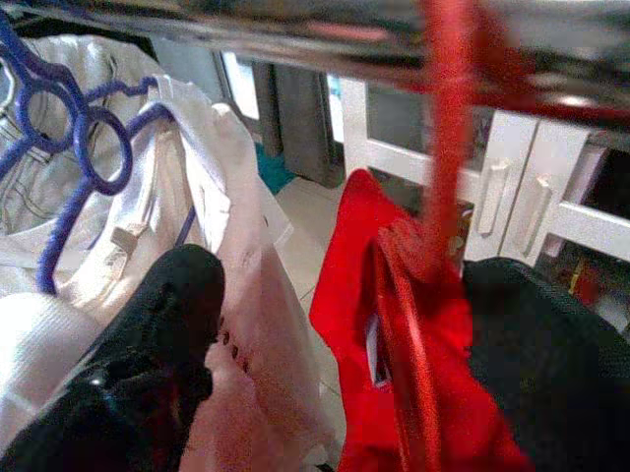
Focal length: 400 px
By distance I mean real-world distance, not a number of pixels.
<question>Say how far pixel 173,267 is from pixel 486,152. Spell it out.</question>
<answer>sixty-six centimetres</answer>
<question>Can you see whether pixel 596,417 or pixel 176,225 is farther from the camera?</question>
<answer>pixel 176,225</answer>
<question>Estimate the camera's range to pixel 508,158. Spell it out.</question>
<answer>sixty-two centimetres</answer>
